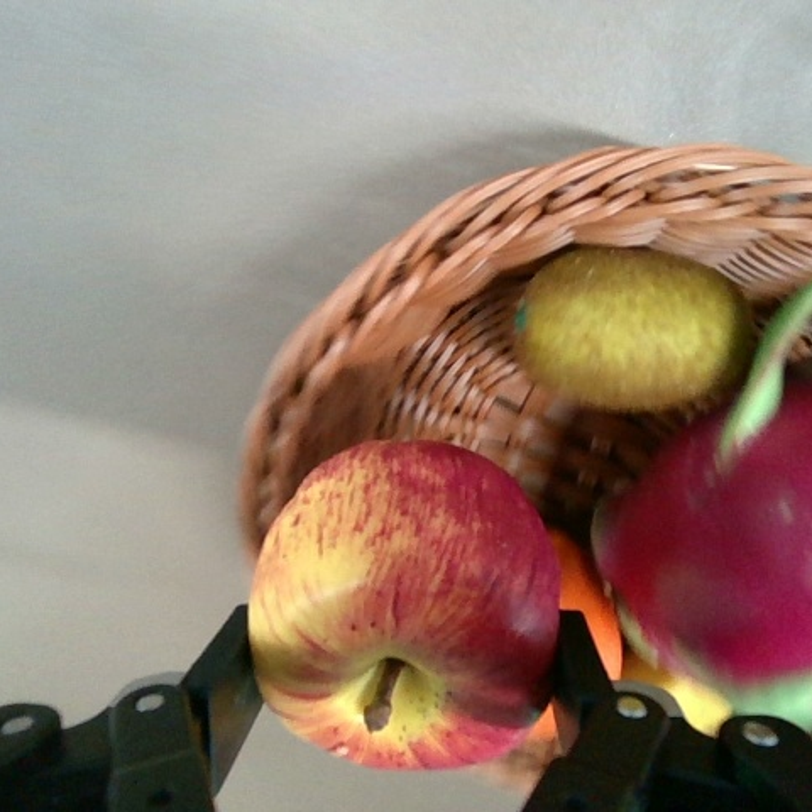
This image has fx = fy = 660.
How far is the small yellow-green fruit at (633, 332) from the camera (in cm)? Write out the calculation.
Actual size ~ 4.6 cm
Edge pixels: (629, 412), (639, 249)
Size in the image = sqrt((639 - 629)**2 + (412 - 249)**2) = 163 px
Depth = focal length * actual size / size in the image = 660 * 4.6 / 163 = 18.6 cm
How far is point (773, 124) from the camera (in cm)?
20.9
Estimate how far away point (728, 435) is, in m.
0.178
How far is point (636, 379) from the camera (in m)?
0.178
